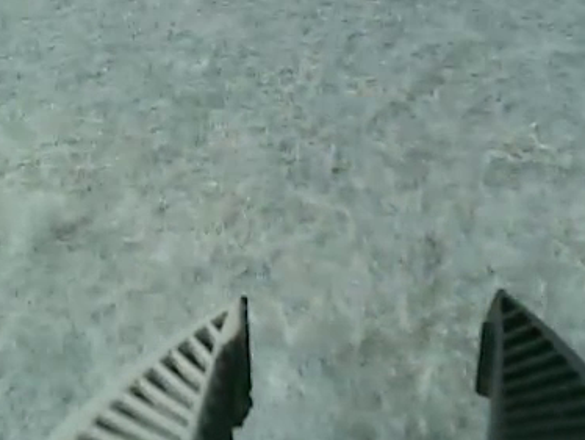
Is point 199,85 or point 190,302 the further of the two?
point 199,85

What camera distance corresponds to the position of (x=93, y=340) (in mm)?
235

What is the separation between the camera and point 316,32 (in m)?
0.332

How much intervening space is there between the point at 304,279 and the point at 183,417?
146mm

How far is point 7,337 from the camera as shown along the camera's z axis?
0.239 meters

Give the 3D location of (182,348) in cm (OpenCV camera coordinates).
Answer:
(-1.8, 2.0, 11.4)

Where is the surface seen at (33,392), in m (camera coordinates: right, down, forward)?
(-0.080, 0.053, 0.225)

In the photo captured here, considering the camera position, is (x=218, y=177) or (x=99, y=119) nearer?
(x=218, y=177)

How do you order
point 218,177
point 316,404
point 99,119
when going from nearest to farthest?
point 316,404 → point 218,177 → point 99,119

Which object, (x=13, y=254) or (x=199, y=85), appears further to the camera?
(x=199, y=85)

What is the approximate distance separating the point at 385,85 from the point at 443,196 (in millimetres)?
68

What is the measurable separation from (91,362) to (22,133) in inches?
4.78

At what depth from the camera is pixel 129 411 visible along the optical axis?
99 millimetres

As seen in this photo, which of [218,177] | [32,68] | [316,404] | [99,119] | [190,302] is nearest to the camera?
[316,404]

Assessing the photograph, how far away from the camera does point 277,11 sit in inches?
13.55

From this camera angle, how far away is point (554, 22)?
32.3cm

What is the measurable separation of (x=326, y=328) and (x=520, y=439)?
13.6 cm

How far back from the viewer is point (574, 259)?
23.9 cm

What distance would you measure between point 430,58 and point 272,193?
0.104 m

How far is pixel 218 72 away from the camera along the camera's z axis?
0.319 metres

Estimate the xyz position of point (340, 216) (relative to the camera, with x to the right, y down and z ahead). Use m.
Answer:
(0.018, -0.001, 0.259)

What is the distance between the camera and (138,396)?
103 millimetres
